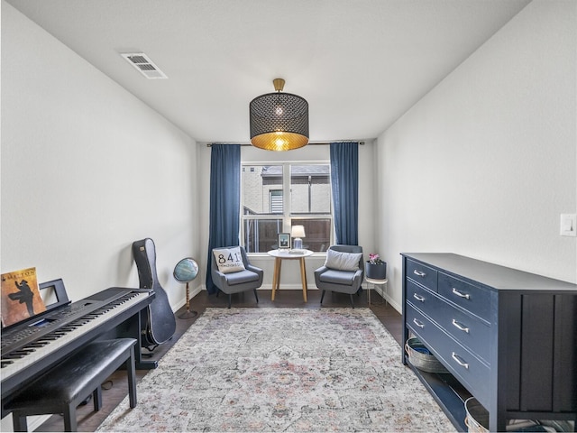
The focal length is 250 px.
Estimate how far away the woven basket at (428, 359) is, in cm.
206.1
